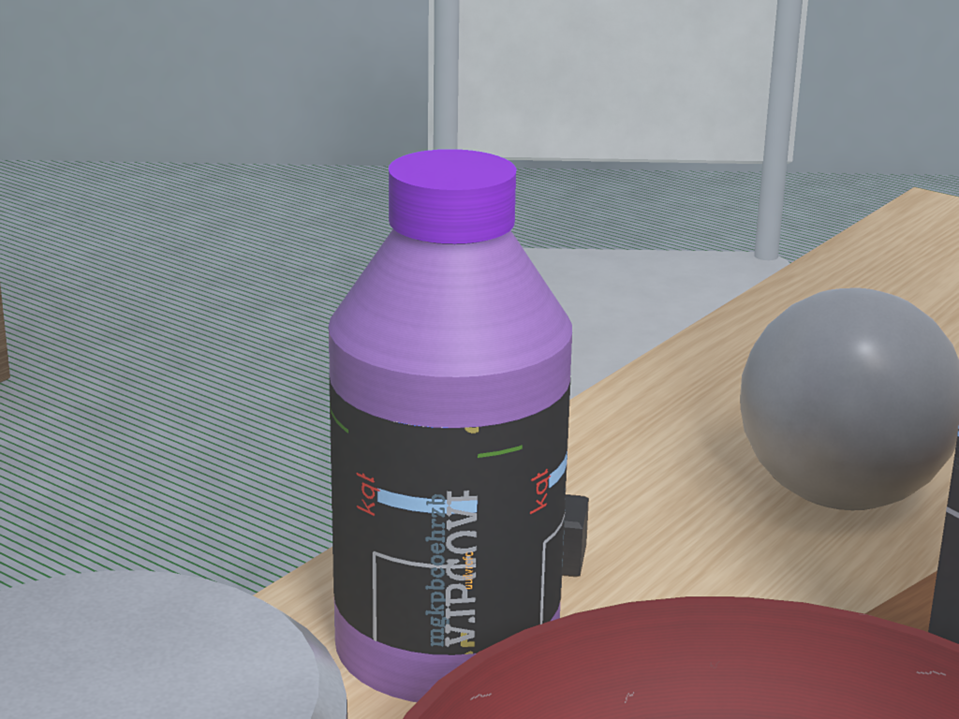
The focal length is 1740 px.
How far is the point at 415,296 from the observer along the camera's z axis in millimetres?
401

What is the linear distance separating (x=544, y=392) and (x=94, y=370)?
2.483 m

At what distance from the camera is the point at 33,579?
88.00 inches

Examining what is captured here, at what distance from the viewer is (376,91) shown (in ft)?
12.165

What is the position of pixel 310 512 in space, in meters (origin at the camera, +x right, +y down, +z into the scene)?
(-0.234, 0.212, 2.405)

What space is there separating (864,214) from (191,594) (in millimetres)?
3391

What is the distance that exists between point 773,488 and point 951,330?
152 millimetres

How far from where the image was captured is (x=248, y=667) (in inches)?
10.21

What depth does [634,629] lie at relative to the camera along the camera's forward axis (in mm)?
398

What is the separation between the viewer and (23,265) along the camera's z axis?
321.6cm

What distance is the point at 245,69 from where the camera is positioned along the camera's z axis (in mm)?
3688

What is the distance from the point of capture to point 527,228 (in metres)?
3.438

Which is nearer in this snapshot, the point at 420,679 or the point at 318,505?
the point at 420,679

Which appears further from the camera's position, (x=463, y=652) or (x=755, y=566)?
(x=755, y=566)

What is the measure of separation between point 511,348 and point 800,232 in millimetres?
3118

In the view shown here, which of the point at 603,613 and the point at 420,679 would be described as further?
the point at 420,679

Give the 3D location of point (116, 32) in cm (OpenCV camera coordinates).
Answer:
(-76.2, -68.8, 365.3)

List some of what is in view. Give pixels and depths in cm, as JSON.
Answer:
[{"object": "ball", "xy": [851, 399], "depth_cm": 49.0}]
